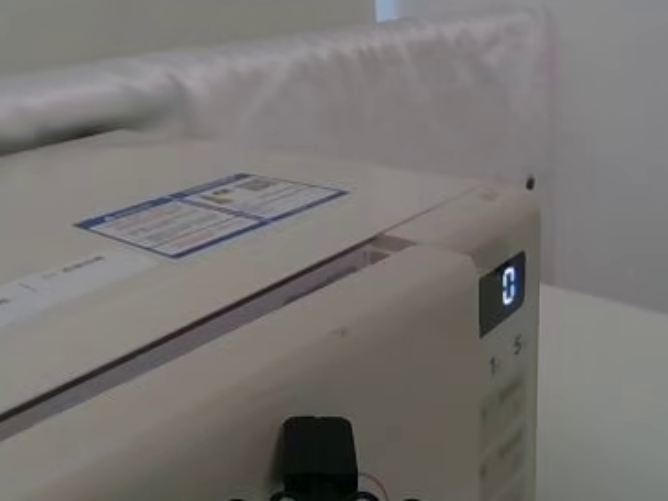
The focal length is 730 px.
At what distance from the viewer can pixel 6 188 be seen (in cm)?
34.3

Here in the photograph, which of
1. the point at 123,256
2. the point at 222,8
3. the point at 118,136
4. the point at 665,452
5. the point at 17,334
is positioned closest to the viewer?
the point at 17,334

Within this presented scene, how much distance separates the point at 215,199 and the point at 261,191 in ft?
0.067

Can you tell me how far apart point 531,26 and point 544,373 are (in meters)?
0.417

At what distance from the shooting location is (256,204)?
0.970 feet

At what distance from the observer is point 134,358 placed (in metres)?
0.183

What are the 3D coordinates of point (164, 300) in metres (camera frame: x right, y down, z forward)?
(-0.049, 0.014, 0.208)

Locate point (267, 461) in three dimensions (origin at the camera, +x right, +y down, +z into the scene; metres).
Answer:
(-0.016, 0.048, 0.172)

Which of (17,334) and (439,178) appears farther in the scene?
(439,178)

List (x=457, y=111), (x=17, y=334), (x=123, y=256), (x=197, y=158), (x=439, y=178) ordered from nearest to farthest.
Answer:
(x=17, y=334) < (x=123, y=256) < (x=439, y=178) < (x=197, y=158) < (x=457, y=111)

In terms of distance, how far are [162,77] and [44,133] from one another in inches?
4.01

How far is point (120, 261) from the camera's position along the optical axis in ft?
0.779

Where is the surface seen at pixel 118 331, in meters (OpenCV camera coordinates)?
(-0.057, 0.021, 0.190)

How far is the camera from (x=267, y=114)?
588 millimetres

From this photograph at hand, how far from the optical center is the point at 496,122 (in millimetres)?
848

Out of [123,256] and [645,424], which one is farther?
[645,424]

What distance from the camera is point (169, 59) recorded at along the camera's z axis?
1.713 feet

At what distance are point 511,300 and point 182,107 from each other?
30.7 cm

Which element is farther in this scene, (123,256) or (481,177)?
(481,177)

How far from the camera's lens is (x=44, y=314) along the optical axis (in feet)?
0.653

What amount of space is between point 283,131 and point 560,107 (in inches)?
17.29

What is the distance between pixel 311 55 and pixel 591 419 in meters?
0.376

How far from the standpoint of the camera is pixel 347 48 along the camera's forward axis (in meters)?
0.659
